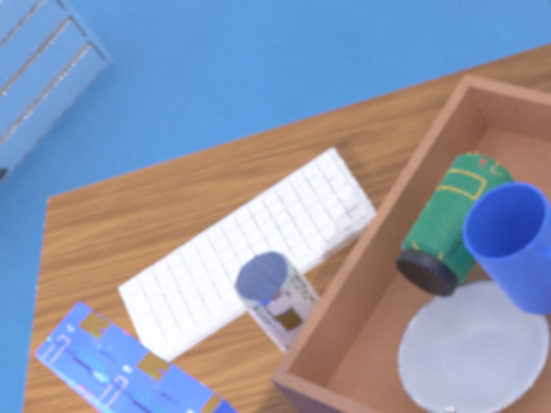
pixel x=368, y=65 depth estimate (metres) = 2.74
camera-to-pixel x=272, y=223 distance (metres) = 1.51
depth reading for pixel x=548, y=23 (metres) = 2.59
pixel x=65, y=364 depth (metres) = 1.11
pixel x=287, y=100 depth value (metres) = 2.78
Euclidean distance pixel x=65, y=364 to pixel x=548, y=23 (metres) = 1.72
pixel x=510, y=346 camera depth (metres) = 1.29
